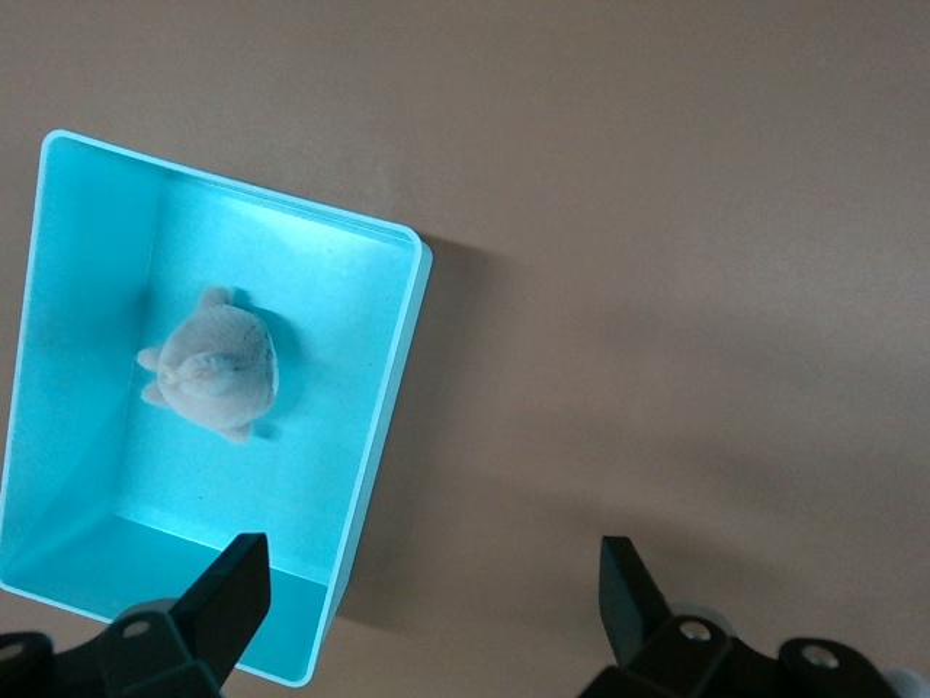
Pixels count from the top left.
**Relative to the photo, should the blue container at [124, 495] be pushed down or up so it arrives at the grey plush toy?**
Up.

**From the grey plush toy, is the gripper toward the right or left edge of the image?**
Right.

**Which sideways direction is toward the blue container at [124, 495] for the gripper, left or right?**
Left.

